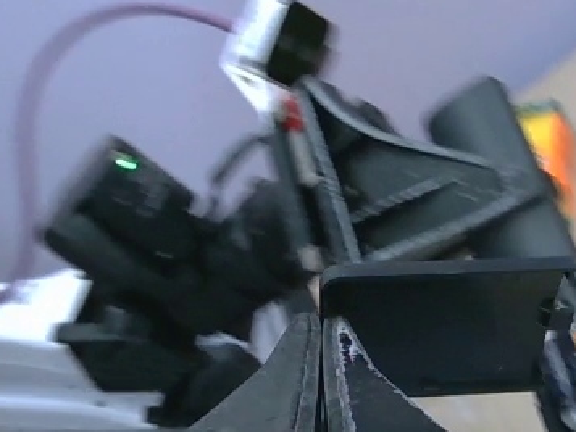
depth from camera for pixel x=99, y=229 314 mm
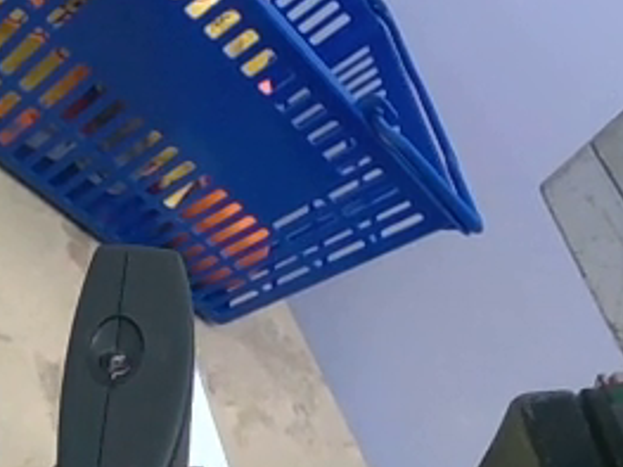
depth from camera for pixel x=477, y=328 827 mm
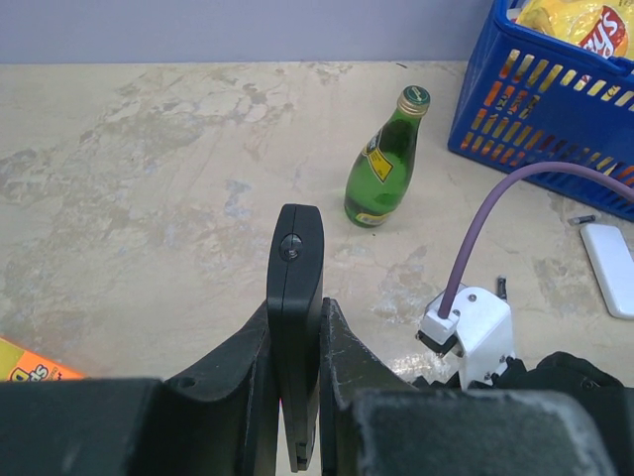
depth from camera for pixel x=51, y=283 393 mm
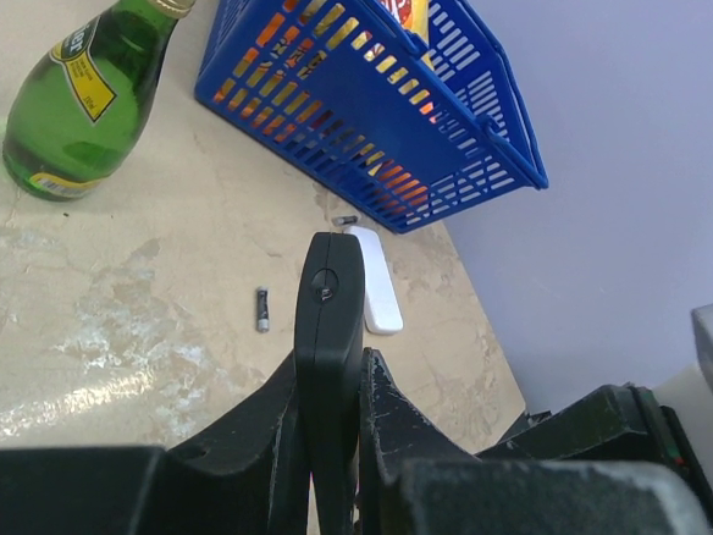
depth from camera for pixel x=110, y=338 326 mm
